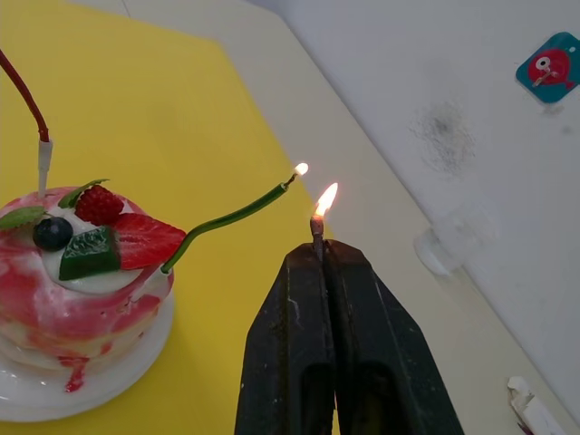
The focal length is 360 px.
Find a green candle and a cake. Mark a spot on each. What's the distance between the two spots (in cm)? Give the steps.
Green candle: at (260, 204), depth ≈ 13.0 cm
Cake: at (85, 285), depth ≈ 14.5 cm
Difference across the image ≈ 8.0 cm
Depth difference = 14.5 - 13.0 = 1.5 cm
Straight-line distance = √(difference across the image² + depth difference²) = √(8.0² + 1.5²) = 8.1 cm
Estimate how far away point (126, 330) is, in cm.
15.7
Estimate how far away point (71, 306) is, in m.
0.14
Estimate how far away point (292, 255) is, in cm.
8.4
